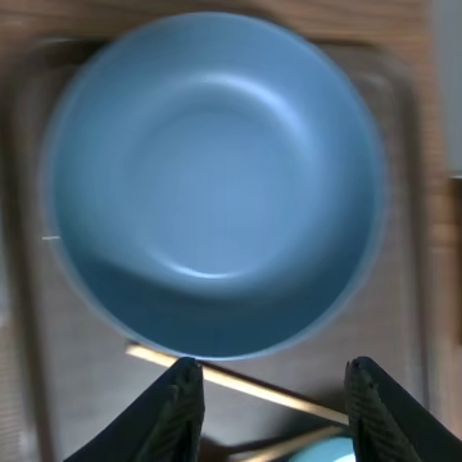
### What is the remaining forward travel for the fingers to reach the round dark blue dish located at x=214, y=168? Use a full sentence.
Along the gripper's pointing direction, the round dark blue dish lies ahead of the fingertips by 8.1 in.

### How far left/right must the TCP travel to sit in line with the round dark blue dish? Use a full sentence.
For the fingers to line up with the round dark blue dish, the hand should shift 1.5 in left.

